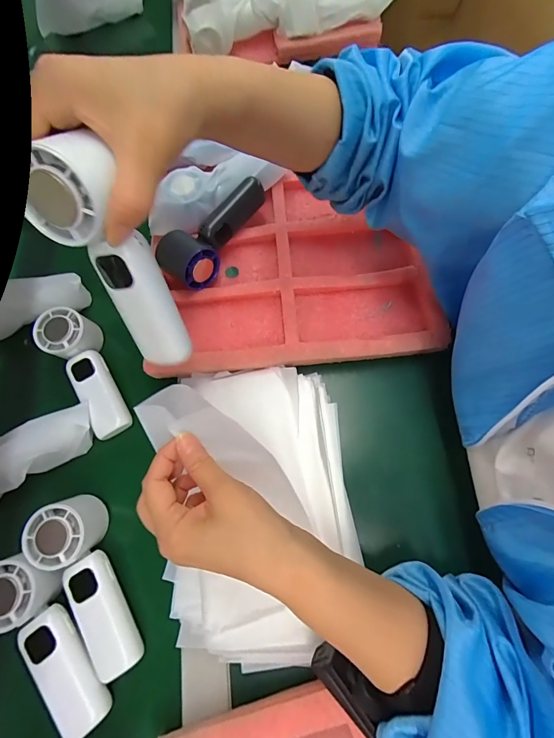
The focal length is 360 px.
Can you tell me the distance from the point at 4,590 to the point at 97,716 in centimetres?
12.9

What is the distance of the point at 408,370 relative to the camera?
408mm

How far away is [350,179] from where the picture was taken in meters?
0.313

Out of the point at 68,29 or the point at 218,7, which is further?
the point at 68,29

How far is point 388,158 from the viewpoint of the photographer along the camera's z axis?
0.944 feet

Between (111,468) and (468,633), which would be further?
(111,468)

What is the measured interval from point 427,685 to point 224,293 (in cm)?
37.2

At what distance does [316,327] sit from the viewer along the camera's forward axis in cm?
41.4

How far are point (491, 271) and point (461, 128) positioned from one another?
0.315 ft

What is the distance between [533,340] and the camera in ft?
0.753

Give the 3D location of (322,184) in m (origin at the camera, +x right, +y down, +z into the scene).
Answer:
(0.040, -0.163, 0.309)

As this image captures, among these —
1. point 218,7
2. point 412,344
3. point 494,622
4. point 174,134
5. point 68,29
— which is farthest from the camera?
point 68,29

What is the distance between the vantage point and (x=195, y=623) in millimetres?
346

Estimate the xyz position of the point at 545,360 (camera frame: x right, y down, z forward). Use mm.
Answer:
(167, -7, 228)

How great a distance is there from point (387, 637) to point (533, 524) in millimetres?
120

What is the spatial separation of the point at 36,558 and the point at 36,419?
0.133m

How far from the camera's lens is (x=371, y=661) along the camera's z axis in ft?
0.828

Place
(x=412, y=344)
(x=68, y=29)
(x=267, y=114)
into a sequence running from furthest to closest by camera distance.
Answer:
(x=68, y=29), (x=412, y=344), (x=267, y=114)

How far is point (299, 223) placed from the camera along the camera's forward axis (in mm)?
441

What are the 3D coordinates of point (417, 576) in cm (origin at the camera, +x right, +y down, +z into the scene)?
(11.2, 16.3, 30.3)

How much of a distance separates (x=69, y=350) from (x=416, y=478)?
1.295 ft

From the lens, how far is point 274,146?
0.888 ft

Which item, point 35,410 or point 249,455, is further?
point 35,410
